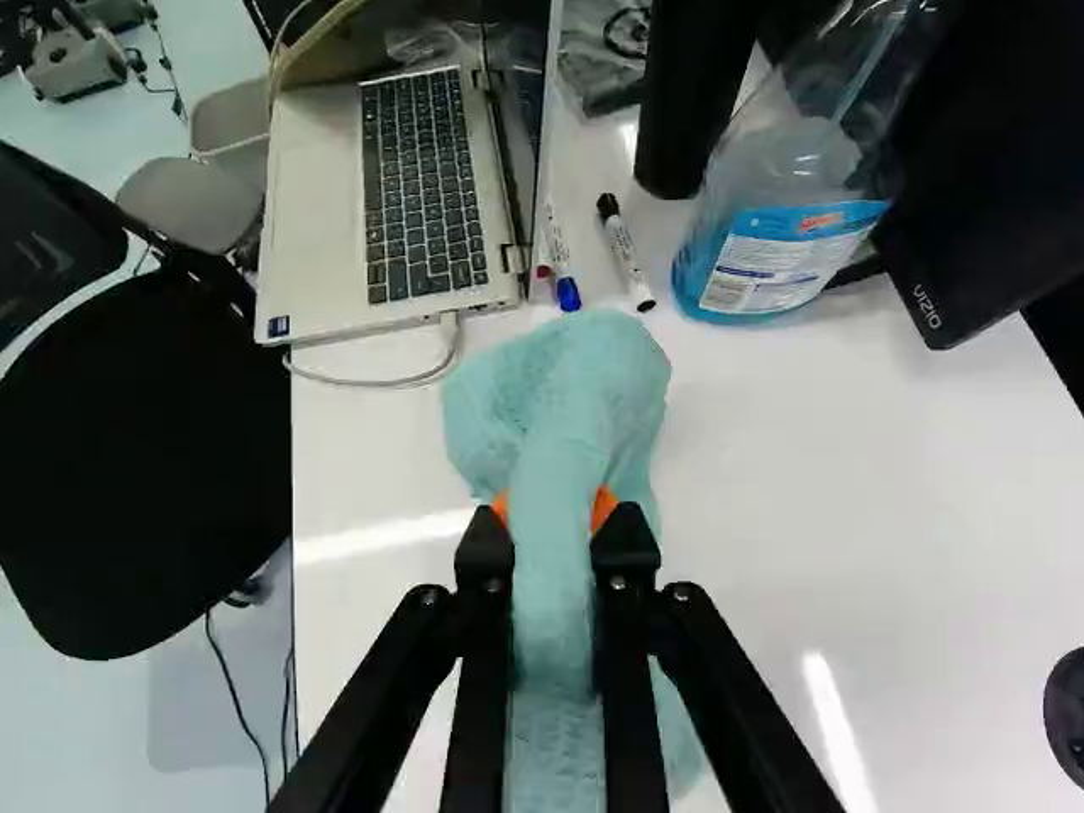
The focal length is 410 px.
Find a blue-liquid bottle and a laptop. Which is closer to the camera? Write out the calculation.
Blue-liquid bottle: pixel (796, 187), depth ≈ 21.6 cm
Laptop: pixel (397, 224), depth ≈ 36.0 cm
Comparison: 21.6 < 36.0
Closer to the camera: blue-liquid bottle
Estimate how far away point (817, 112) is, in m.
0.197
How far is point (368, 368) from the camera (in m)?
0.332
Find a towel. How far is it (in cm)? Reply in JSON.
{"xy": [551, 414], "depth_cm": 13.8}
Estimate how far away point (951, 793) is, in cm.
22.7
